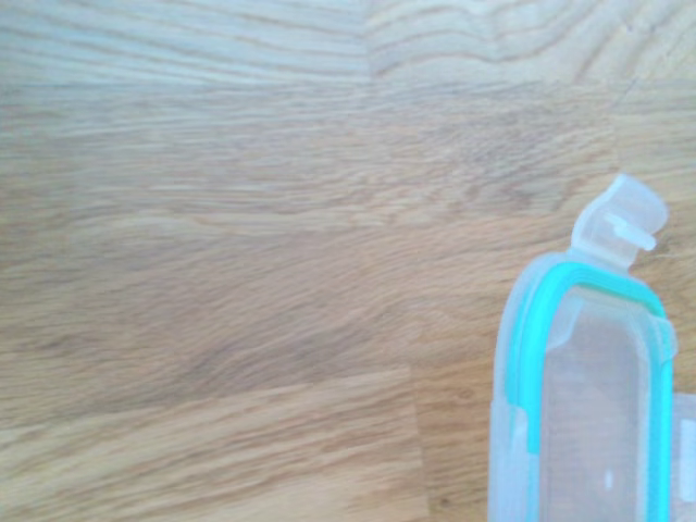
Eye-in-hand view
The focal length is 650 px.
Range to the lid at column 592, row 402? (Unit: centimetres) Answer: Looks like 24.2 cm.
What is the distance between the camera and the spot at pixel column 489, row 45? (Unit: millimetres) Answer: The camera is 248 mm from the spot at pixel column 489, row 45.
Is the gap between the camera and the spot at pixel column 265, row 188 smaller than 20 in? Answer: yes
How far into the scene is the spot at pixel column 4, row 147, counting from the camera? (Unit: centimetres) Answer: 19.4 cm from the camera.
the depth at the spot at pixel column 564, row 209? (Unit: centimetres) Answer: 25.1 cm, roughly.
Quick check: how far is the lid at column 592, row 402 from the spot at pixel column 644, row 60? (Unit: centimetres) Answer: roughly 14.1 cm
